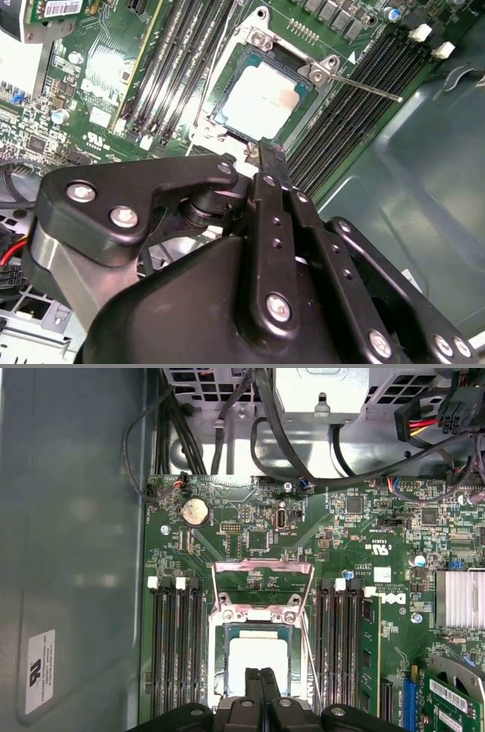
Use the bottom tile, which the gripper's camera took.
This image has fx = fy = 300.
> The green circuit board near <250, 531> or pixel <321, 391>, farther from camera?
the green circuit board near <250, 531>
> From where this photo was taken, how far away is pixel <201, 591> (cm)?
23.0 centimeters
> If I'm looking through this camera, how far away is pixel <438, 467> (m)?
0.246 meters
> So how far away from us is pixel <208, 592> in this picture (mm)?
232 millimeters
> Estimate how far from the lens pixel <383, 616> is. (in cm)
22.8 centimeters
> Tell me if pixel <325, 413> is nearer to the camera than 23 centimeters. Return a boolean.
true
